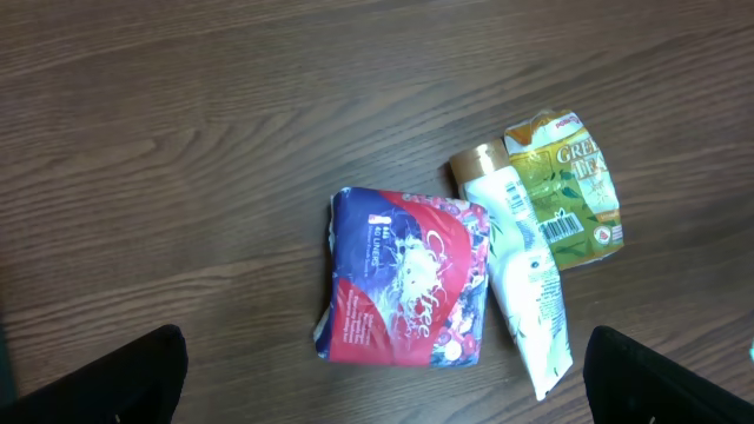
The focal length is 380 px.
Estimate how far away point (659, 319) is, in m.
0.361
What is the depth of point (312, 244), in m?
0.340
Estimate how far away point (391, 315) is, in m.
0.279
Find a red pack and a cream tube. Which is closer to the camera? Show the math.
Red pack: pixel (407, 277), depth ~ 28.0 cm
Cream tube: pixel (524, 277), depth ~ 31.3 cm
Depths: 28.0 < 31.3
Closer to the camera: red pack
